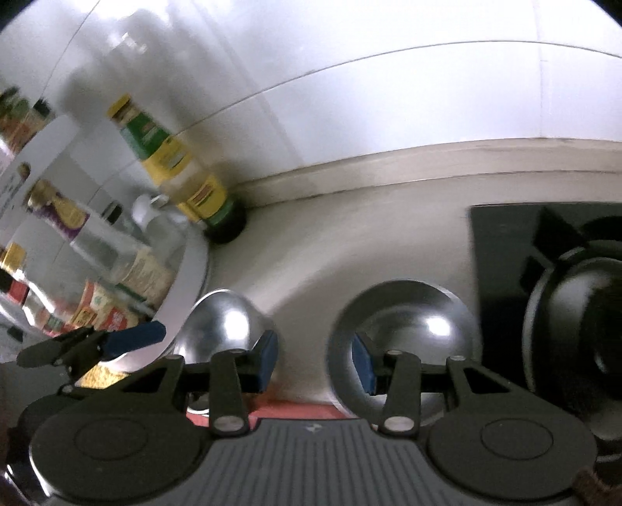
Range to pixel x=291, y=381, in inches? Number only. 10.4
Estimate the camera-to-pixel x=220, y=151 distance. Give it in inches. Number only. 14.8
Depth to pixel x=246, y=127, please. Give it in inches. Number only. 13.2
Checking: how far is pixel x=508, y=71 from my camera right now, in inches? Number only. 7.5
